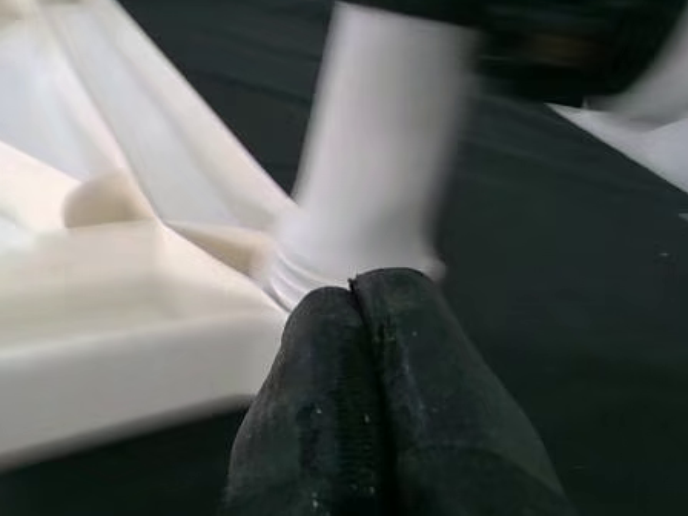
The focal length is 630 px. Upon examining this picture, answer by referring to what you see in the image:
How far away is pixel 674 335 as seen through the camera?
268mm

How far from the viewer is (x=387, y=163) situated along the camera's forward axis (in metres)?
0.150

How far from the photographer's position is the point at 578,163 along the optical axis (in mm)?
418

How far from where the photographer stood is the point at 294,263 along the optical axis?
160mm

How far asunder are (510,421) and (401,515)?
1.4cm

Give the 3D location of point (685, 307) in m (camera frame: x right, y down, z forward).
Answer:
(0.155, 0.023, 0.292)

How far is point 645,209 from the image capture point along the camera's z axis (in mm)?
383

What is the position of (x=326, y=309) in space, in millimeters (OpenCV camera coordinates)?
(-2, 7, 83)

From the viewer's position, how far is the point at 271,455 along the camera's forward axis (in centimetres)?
6.2

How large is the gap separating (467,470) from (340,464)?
0.038 ft

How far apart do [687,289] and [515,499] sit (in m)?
0.292

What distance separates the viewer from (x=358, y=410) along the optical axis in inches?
2.55

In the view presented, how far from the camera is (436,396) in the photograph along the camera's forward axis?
6.5cm

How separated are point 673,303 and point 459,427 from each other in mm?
269

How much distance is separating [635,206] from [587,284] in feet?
0.401

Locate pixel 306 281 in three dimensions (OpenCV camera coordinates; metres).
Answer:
(-0.010, 0.006, 0.159)

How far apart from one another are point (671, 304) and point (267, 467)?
27.8 cm

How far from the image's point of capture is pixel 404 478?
60 millimetres
